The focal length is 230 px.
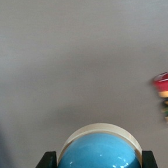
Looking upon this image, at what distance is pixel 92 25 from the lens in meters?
0.307

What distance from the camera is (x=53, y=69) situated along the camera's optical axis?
0.333 meters

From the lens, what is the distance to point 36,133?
36.6 cm

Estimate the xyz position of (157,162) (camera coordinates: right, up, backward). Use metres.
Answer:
(0.113, -0.122, -0.340)

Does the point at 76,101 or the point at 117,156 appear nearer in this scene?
the point at 117,156

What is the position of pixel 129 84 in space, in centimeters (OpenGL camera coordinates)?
(6.6, 0.0, -31.7)

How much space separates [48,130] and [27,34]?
0.148m

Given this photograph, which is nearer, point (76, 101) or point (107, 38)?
point (107, 38)

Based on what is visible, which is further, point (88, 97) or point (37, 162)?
point (37, 162)

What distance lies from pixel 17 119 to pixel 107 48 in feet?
0.582

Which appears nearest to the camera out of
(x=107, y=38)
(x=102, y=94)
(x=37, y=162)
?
(x=107, y=38)

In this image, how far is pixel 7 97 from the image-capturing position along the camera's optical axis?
359mm

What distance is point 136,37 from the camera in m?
0.299

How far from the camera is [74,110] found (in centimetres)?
34.4

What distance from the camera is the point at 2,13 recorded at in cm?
32.7

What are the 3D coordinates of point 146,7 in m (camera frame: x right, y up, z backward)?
(0.082, 0.101, -0.288)

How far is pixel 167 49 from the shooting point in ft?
0.969

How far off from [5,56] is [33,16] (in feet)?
0.237

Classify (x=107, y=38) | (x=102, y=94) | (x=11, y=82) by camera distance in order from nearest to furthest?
(x=107, y=38), (x=102, y=94), (x=11, y=82)

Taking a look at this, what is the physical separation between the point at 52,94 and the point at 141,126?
0.462ft

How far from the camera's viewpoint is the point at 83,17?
12.08 inches

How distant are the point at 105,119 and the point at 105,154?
204 millimetres

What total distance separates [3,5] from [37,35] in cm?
6.0
